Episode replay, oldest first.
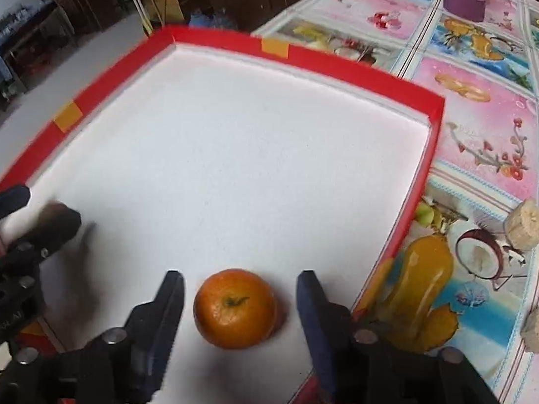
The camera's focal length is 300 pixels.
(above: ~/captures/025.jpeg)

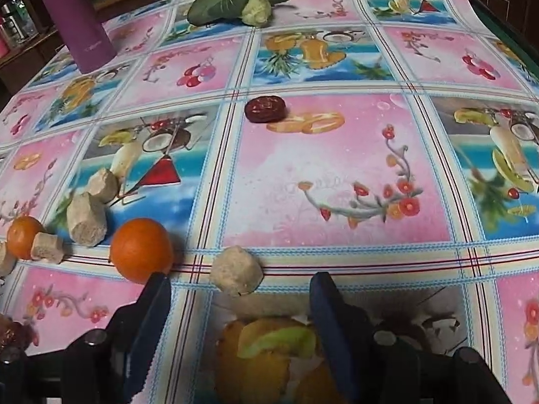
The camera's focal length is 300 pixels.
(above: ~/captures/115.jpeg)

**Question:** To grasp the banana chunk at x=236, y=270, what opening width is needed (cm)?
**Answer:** 2.4 cm

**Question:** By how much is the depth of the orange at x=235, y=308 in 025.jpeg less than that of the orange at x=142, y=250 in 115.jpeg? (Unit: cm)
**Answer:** 2.3 cm

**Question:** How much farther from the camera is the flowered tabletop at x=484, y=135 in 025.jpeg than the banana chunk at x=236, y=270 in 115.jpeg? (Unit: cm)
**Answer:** 3.1 cm

